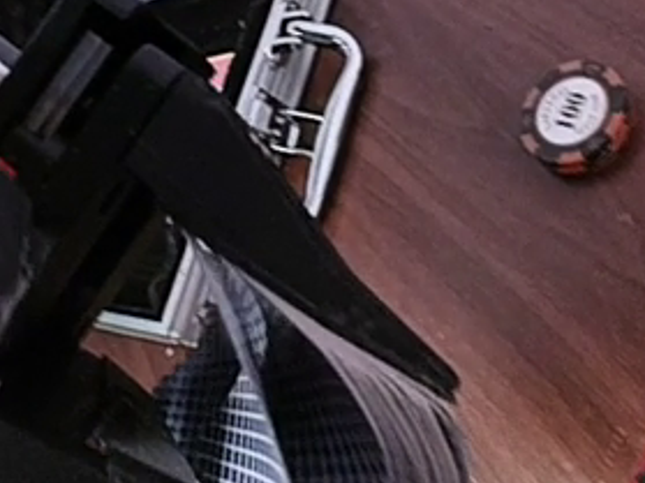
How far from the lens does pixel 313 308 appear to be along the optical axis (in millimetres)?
138

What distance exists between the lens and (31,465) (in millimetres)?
135

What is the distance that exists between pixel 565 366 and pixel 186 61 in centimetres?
14.9

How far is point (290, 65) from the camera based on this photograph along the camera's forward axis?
0.36 m

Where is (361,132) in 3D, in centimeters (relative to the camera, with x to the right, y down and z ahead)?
(1.7, -4.7, 33.6)

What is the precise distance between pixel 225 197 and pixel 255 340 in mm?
27

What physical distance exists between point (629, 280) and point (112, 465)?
162mm

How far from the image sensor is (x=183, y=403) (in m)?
0.17

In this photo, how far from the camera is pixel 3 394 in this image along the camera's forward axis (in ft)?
0.46

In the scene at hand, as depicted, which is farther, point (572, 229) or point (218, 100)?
point (572, 229)

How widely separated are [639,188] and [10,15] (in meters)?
0.40

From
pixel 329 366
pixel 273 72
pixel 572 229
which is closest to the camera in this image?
pixel 329 366

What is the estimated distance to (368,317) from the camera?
0.14 m

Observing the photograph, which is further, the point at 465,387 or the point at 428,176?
the point at 428,176

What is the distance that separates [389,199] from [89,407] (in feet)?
0.56

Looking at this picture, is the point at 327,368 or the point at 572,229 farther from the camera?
the point at 572,229

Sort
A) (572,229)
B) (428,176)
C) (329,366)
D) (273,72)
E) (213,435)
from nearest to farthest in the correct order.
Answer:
(329,366), (213,435), (572,229), (428,176), (273,72)

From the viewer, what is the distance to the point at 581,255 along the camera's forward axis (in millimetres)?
244

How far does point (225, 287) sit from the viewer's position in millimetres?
144

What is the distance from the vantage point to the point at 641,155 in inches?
9.53

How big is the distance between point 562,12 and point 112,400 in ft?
0.71

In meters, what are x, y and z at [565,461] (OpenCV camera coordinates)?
(0.072, 0.067, 0.221)

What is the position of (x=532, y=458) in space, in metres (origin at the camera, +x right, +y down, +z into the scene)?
(0.063, 0.067, 0.228)
